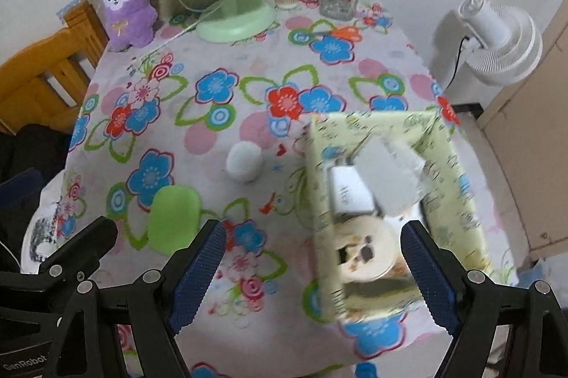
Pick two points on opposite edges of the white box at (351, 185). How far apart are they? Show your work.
Real size ≈ 5.9 cm
Opposite edges: (349, 165), (354, 215)
Size in the image = √((354 - 349)² + (215 - 165)²) = 50 px
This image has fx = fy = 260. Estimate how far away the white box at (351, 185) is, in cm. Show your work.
Distance from the camera = focal length × real size / size in the image = 260 × 5.9 / 50 = 30.7 cm
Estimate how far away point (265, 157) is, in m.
0.34
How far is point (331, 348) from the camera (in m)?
0.23
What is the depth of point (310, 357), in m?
0.23
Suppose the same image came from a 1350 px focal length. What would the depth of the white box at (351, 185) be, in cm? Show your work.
Distance from the camera = focal length × real size / size in the image = 1350 × 5.9 / 50 = 159.3 cm
